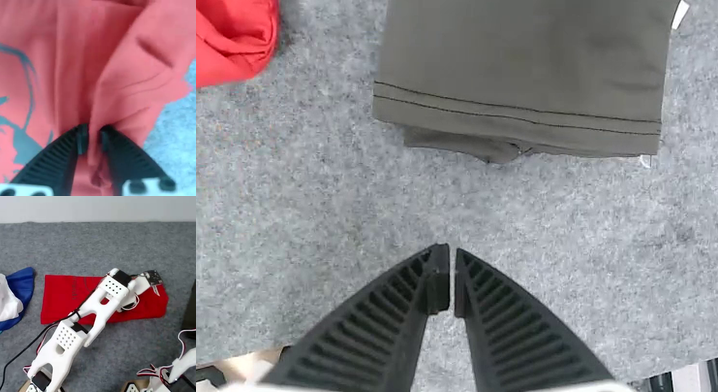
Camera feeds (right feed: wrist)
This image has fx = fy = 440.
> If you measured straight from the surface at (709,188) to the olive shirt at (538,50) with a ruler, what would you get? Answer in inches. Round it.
~6 inches
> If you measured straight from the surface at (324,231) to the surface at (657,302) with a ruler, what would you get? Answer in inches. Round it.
~9 inches
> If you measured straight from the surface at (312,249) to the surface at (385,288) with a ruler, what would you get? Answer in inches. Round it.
~7 inches
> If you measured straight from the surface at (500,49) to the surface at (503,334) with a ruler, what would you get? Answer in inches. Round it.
~7 inches
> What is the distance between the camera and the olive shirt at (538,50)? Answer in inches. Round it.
~9 inches
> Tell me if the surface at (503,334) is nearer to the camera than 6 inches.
yep
